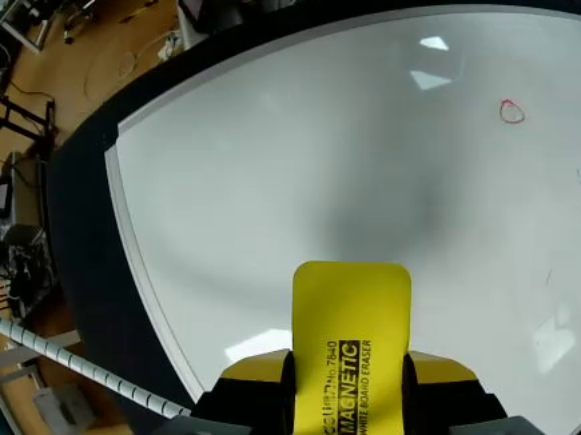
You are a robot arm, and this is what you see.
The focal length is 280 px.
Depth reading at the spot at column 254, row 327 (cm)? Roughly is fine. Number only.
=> 21
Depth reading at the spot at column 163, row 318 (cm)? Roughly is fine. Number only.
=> 22
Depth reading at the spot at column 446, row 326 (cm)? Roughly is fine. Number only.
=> 19
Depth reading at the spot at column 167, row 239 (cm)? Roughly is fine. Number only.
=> 22
